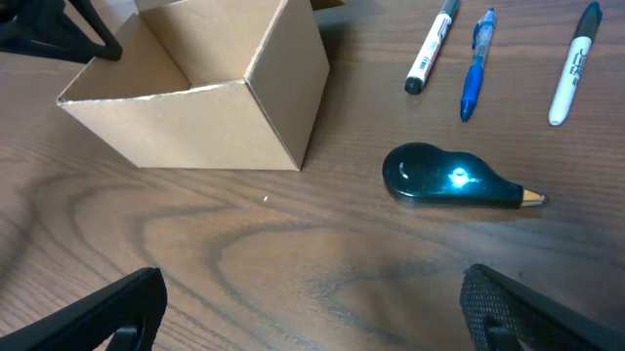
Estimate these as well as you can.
Is the camera more than 130 mm away from the surface at [352, 87]? Return a boolean.
True

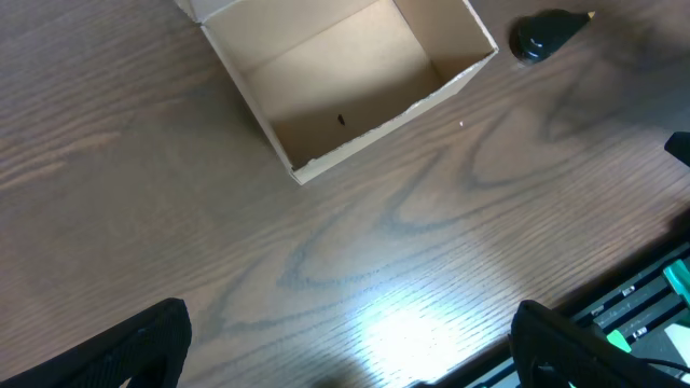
Is the camera more than 800 mm away from the surface at [160, 89]? Return a boolean.
False

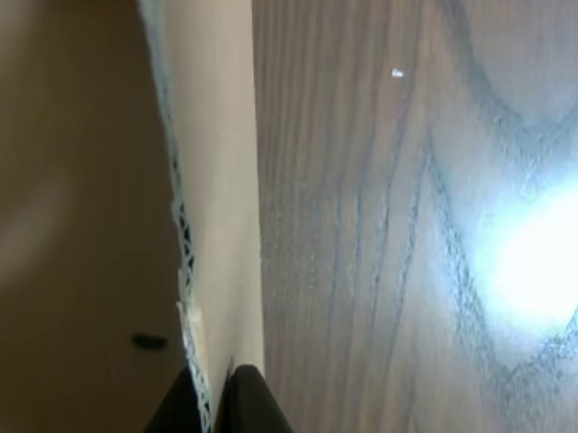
Is the camera more than 600 mm away from the surface at [282, 379]? Return a boolean.
False

